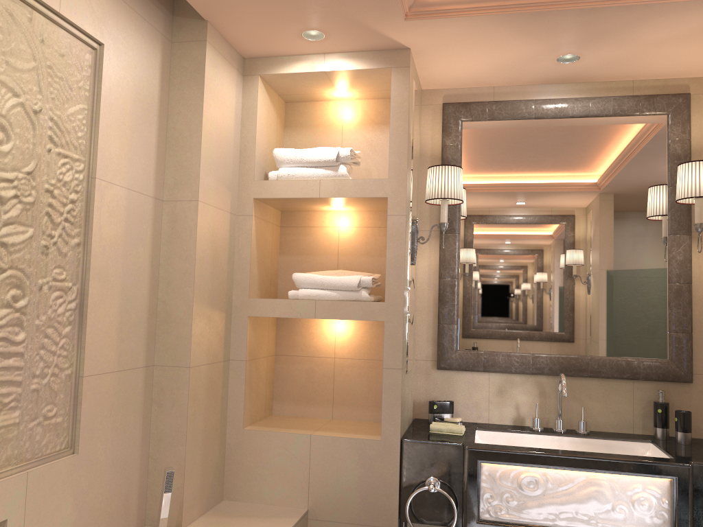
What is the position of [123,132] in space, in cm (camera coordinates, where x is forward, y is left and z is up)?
(212, 79, 46)

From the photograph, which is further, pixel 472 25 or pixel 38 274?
pixel 472 25

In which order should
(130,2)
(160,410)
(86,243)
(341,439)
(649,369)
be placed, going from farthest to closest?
(649,369), (341,439), (160,410), (130,2), (86,243)

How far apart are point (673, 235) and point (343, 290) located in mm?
1514

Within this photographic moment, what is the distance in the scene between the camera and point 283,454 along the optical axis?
8.49 ft

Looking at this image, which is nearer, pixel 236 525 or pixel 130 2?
pixel 130 2

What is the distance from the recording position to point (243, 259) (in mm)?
2694

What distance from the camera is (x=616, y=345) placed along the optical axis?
2.78 m

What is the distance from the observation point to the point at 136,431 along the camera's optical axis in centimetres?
223

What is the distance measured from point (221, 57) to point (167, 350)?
1.22 metres

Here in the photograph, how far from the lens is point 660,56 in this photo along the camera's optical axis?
261cm

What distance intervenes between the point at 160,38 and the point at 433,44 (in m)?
1.10

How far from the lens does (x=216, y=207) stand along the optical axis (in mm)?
2515

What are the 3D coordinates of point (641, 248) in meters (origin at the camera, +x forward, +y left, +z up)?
(2.79, -1.33, 0.07)

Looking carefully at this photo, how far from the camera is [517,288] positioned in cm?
290

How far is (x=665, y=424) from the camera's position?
2.63 m

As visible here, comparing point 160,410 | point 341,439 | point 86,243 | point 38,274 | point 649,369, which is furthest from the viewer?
point 649,369

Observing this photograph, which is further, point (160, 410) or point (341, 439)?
point (341, 439)

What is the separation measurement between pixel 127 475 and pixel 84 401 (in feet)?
1.32

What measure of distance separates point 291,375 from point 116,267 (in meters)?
1.16

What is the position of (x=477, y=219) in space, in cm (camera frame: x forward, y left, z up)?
(296, -61, 21)

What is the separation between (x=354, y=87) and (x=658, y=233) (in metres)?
1.55

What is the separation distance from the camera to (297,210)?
3.01m
